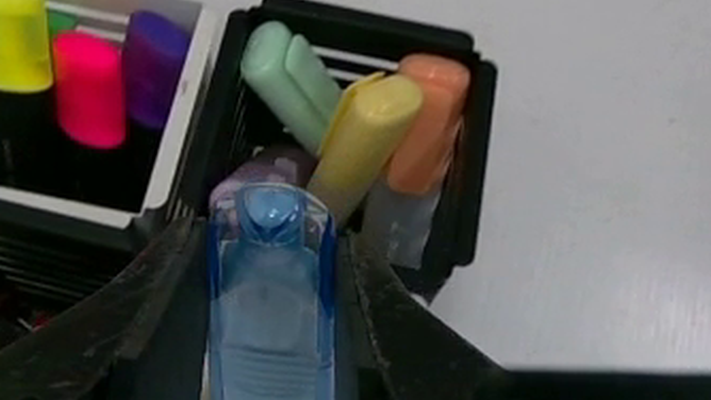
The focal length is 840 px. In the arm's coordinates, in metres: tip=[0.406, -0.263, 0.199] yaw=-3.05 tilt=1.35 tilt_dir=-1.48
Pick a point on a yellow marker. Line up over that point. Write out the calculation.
Yellow marker: at (377, 107)
Going straight down, the gripper lands at: (270, 249)
Error right in the picture ≈ 0.027 m
Error up in the picture ≈ 0.070 m
Picture right, in the arm's axes = (cos(yaw), sin(yaw)) = (cos(-3.05), sin(-3.05)) = (-0.996, -0.091)
Picture up, in the arm's axes = (-sin(yaw), cos(yaw)) = (0.091, -0.996)
Move = error right * picture right + error up * picture up = 0.027 * (-0.996, -0.091) + 0.070 * (0.091, -0.996) = (-0.021, -0.072) m
New position = tip + move = (0.406, -0.263) + (-0.021, -0.072) = (0.385, -0.335) m
Length of the move = sqrt((-0.021)^2 + (-0.072)^2) = 0.075 m
Already lined up (within 0.02 m)? 0.075 >= 0.02, so no
